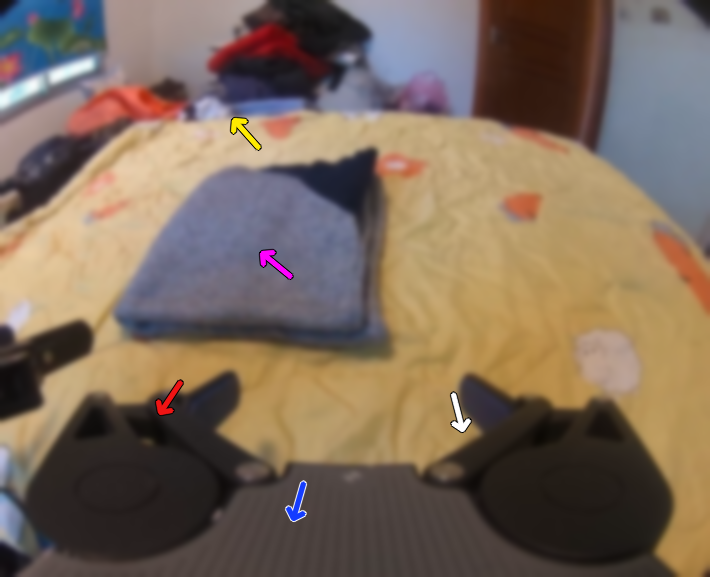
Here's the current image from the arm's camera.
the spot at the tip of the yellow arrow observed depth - 67.8cm
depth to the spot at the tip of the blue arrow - 4.4cm
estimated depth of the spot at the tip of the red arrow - 7.2cm
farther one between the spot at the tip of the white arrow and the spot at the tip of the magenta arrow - the spot at the tip of the magenta arrow
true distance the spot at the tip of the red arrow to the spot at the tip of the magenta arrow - 19.5cm
